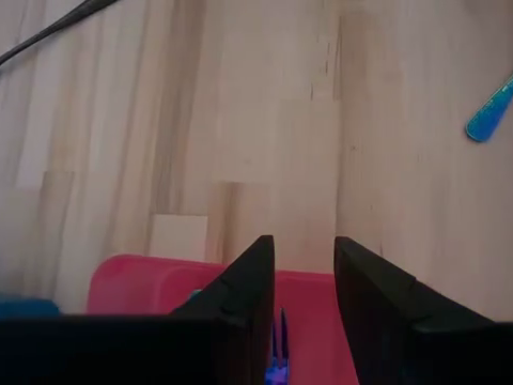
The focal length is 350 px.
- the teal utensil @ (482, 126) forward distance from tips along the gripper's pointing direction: 6 inches
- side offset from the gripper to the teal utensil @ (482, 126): 5 inches right
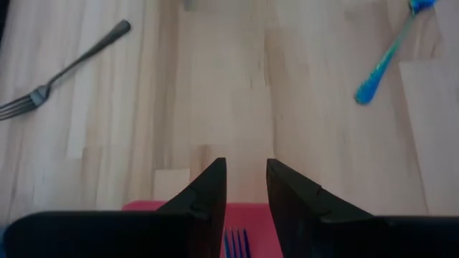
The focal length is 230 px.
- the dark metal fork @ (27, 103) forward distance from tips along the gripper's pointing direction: 8 inches
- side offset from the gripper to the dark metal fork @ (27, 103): 11 inches left
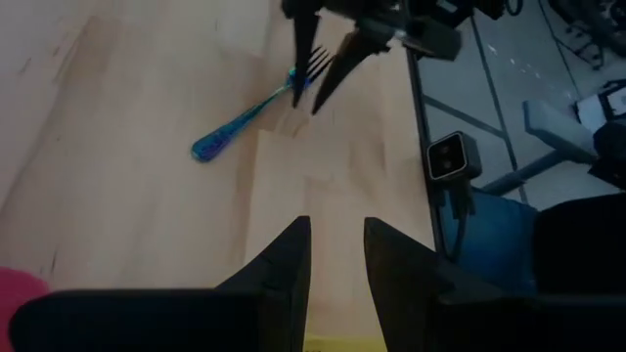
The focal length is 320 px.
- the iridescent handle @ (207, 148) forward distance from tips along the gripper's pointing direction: 6 inches
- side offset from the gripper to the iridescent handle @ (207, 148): 4 inches left
